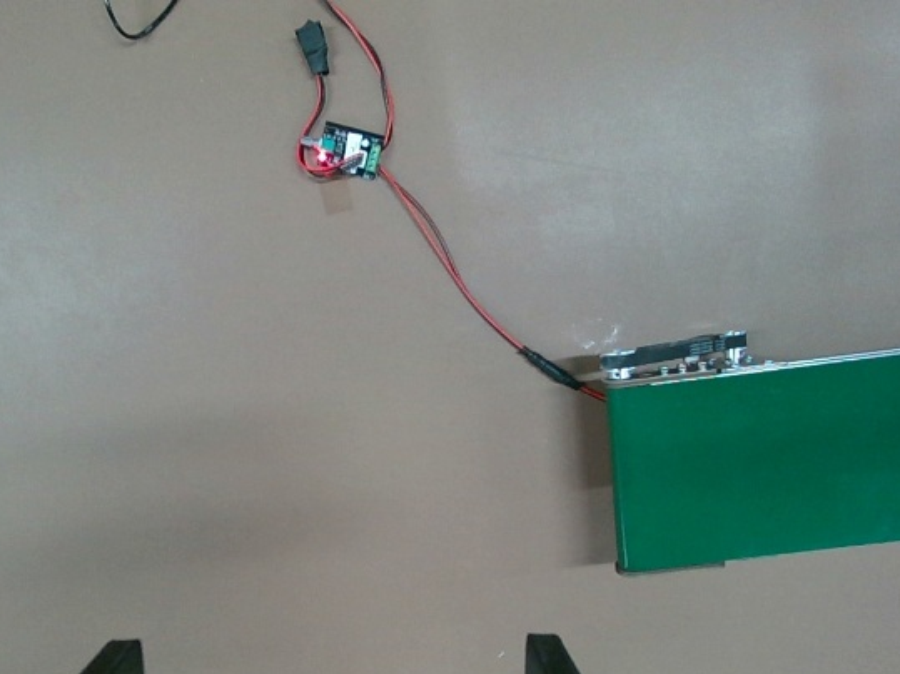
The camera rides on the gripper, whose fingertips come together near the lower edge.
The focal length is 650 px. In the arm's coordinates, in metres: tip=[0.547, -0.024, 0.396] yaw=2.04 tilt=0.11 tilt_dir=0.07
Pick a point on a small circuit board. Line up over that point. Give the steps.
Small circuit board: pixel (343, 140)
Where the gripper would land: (387, 391)
Offset right in the picture ≈ -0.032 m
Offset up in the picture ≈ 0.206 m
Picture right, in the arm's axes = (cos(yaw), sin(yaw)) = (cos(2.04), sin(2.04)) = (-0.452, 0.892)
Picture up, in the arm's axes = (-sin(yaw), cos(yaw)) = (-0.892, -0.452)
Move = offset right * picture right + offset up * picture up = -0.032 * (-0.452, 0.892) + 0.206 * (-0.892, -0.452) = (-0.169, -0.122) m
Target = tip + move = (0.547, -0.024) + (-0.169, -0.122) = (0.378, -0.146) m
Distance to move = sqrt((-0.169)^2 + (-0.122)^2) = 0.208 m
Lined up before the move (within 0.02 m)? 0.208 >= 0.02, so no
